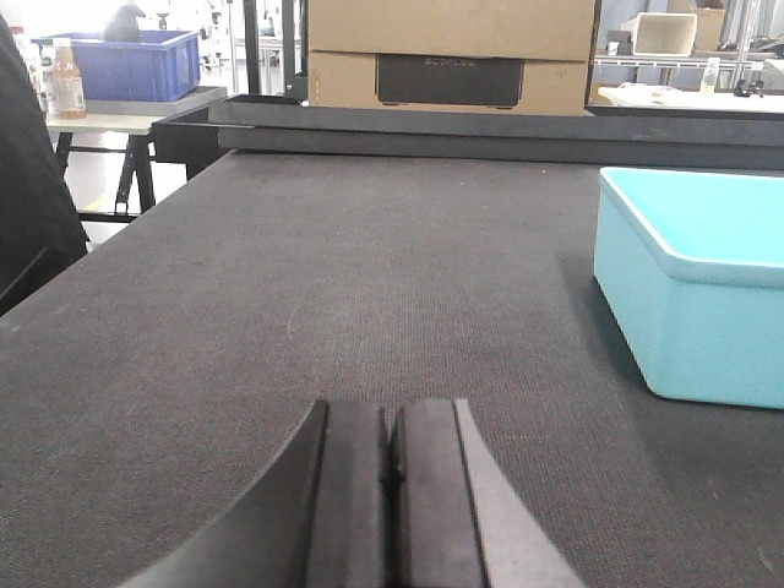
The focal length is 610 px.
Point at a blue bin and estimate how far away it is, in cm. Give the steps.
Pixel: (153, 70)
Edge pixels: (128, 43), (128, 99)
Size in pixels = 99 - 43 = 56 px
Actual size: about 13.4 cm
Depth = focal length * actual size / size in pixels = 610 * 13.4 / 56 = 146.0 cm
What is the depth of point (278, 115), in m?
0.993
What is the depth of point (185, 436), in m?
0.338
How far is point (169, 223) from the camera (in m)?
0.681
